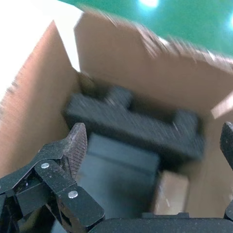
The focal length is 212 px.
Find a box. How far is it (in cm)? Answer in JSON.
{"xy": [172, 191], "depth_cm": 43.7}
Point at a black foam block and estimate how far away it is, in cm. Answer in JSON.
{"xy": [138, 123], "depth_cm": 39.7}
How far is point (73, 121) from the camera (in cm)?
41.3
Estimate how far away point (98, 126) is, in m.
0.405
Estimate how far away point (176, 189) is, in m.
0.439
